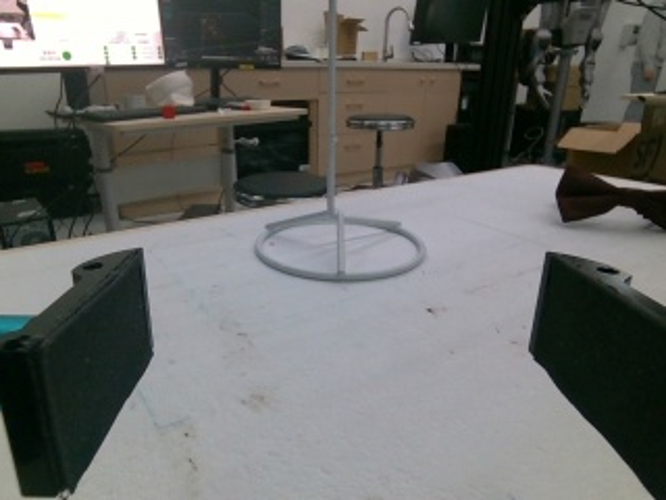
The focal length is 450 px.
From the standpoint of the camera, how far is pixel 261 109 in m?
1.718

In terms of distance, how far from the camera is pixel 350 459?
0.564ft

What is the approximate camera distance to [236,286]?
12.05 inches

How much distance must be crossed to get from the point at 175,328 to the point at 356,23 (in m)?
3.278

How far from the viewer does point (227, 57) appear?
6.088 feet

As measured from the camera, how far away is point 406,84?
3.224 metres

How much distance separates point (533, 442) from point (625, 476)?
3.0cm

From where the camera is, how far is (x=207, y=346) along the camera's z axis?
0.775 ft

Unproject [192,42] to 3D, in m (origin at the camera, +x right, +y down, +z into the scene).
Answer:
(-0.559, -0.824, 1.751)

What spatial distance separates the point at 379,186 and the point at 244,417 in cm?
220.6

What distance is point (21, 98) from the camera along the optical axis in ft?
7.815

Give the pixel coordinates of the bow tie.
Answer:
(629, 198)

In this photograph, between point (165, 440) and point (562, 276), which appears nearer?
point (562, 276)

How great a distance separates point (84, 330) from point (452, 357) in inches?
7.94

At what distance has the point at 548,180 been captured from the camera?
62.8 cm

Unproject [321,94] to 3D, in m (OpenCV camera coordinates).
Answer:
(-0.077, -0.989, 2.882)

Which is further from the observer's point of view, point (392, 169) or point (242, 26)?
point (392, 169)

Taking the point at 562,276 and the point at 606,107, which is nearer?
the point at 562,276
